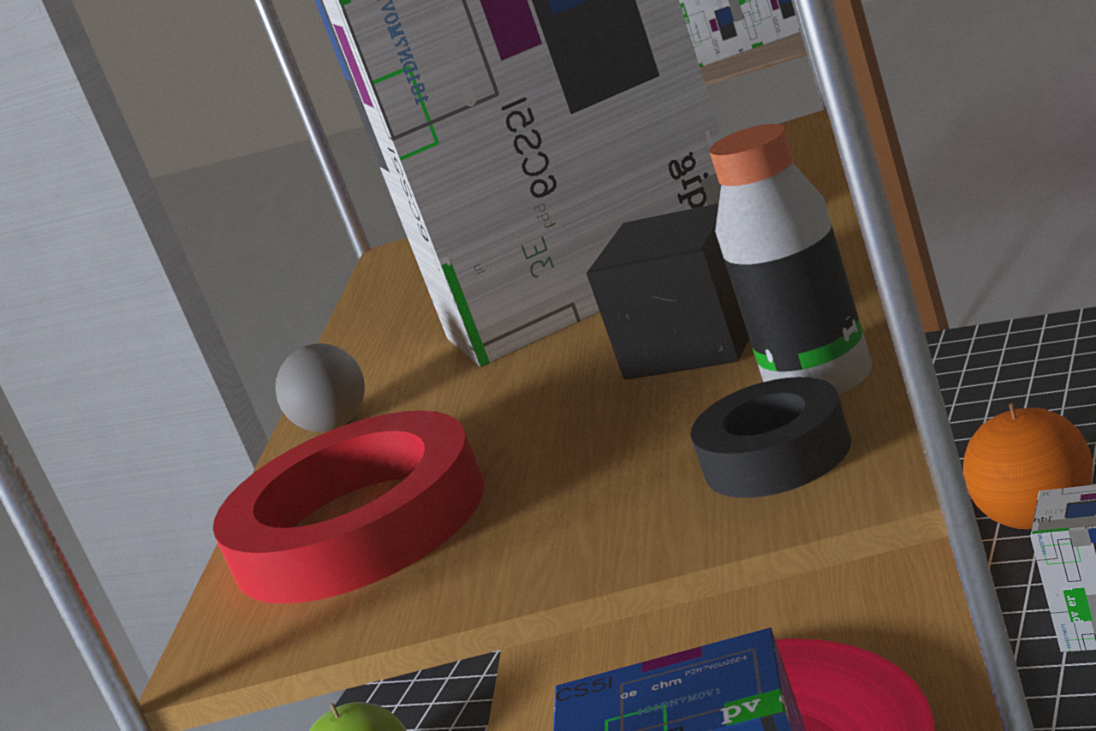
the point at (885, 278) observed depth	53.2 cm
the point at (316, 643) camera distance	63.0 cm
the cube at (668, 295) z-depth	72.9 cm
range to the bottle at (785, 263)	65.0 cm
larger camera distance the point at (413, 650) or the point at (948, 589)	the point at (948, 589)
